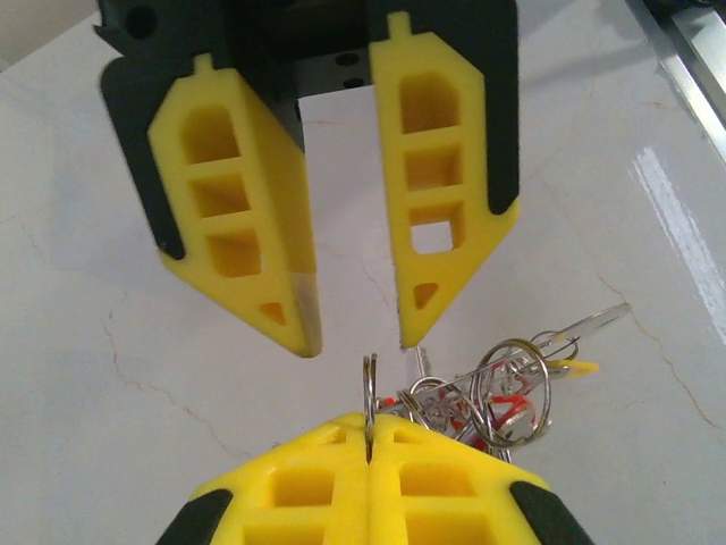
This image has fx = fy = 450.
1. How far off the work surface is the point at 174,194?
23.0 cm.
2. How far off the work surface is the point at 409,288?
20.4 cm.
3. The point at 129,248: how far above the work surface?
0.0 cm.
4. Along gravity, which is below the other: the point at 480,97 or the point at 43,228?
The point at 43,228.
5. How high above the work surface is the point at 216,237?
22.1 cm.
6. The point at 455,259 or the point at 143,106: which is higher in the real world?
The point at 143,106.
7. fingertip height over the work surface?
19.7 cm.
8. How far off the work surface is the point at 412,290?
20.3 cm.
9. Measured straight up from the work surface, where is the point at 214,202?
22.2 cm.
